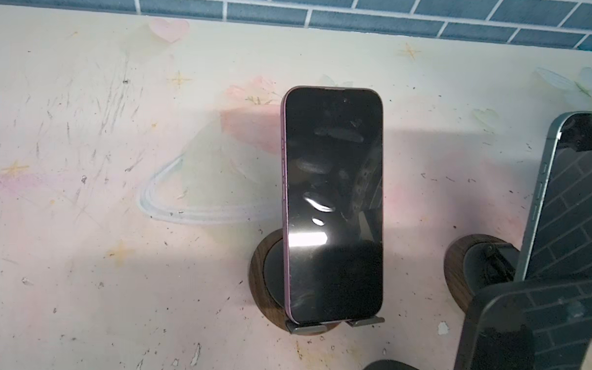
Figure out the depth difference between the surface at (535, 98) and the closer phone at (333, 205)
Looks like 30.1 cm.
What's the distance from my viewpoint to the surface at (578, 310)?
The depth is 16.6 cm.
which is deeper the round wooden stand at (265, 265) or the surface at (322, 9)
That's the surface at (322, 9).
Where along the depth axis is the surface at (350, 162), counting from the camera?
The surface at (350, 162) sits about 23.5 cm away.
Estimate depth: the surface at (389, 189).
Estimated at 37.4 cm.
